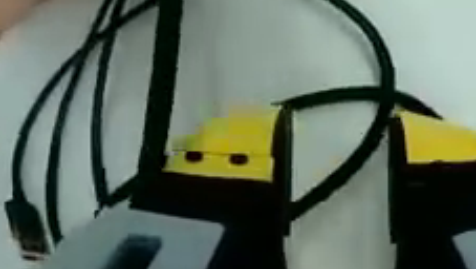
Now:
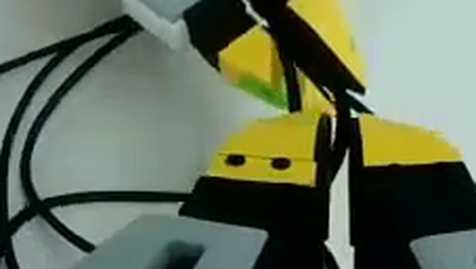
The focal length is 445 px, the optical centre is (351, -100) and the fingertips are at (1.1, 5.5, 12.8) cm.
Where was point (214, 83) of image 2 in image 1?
[273, 1]
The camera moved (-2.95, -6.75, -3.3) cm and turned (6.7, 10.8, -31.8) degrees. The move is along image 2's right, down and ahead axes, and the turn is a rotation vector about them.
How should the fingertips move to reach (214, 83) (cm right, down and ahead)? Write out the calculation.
In image 1: (273, 1)
Lens distortion: too large to triangulate
Depth ~ 22.0 cm
Right of the camera ~ -7.5 cm
Down from the camera ~ 9.9 cm
Offset = (right, down, depth) - fingertips = (-7.5, 9.9, 22.0) - (1.1, 5.5, 12.8) = (-8.6, 4.4, 9.2) cm
Is that point where the fingertips would close? no
